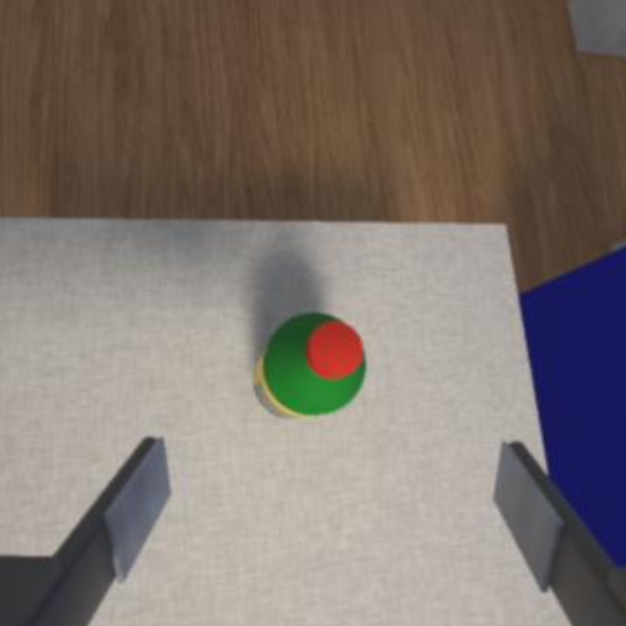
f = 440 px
<question>Say the depth of the bottle @ 295,372. Reply in plain English.</question>
<answer>Its depth is about 10.1 inches.</answer>
<question>Say the depth of the spot at pixel 605,325. Reply in plain English.</question>
<answer>Its depth is about 25.9 inches.</answer>
<question>Say the depth of the spot at pixel 395,579. Reply in plain English.</question>
<answer>Its depth is about 14.7 inches.</answer>
<question>Say the depth of the spot at pixel 505,199. Reply in plain English.</question>
<answer>Its depth is about 52.5 inches.</answer>
